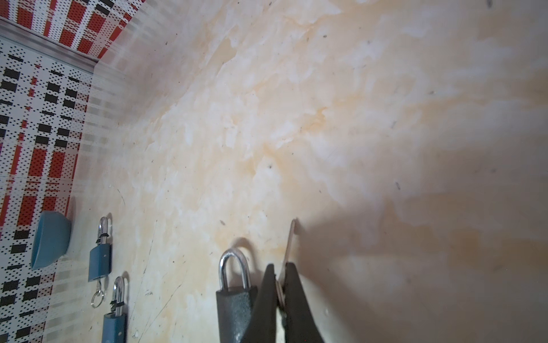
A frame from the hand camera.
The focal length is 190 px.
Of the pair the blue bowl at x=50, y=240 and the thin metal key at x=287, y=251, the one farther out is the blue bowl.
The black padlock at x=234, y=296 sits 11.3 centimeters from the camera.
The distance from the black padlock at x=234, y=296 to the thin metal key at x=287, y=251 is 4.1 centimeters.
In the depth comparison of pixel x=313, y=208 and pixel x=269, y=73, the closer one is pixel x=313, y=208.
